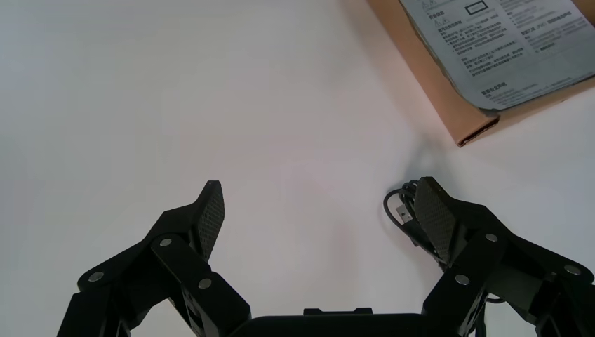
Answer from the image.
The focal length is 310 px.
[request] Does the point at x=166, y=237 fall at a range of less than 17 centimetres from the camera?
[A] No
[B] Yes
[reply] B
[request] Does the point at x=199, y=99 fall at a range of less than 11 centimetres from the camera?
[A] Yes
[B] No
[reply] B
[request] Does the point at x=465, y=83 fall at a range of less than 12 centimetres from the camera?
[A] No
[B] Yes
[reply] A
